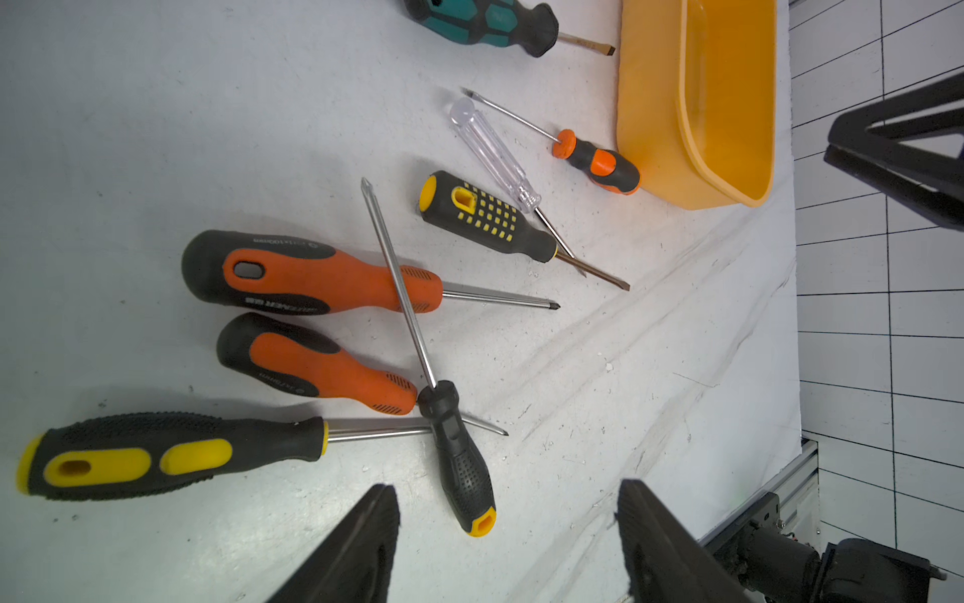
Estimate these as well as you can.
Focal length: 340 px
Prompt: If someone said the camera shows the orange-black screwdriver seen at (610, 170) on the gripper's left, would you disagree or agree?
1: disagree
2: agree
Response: 1

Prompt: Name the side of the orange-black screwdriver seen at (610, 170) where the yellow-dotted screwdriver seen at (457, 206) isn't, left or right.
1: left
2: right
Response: 2

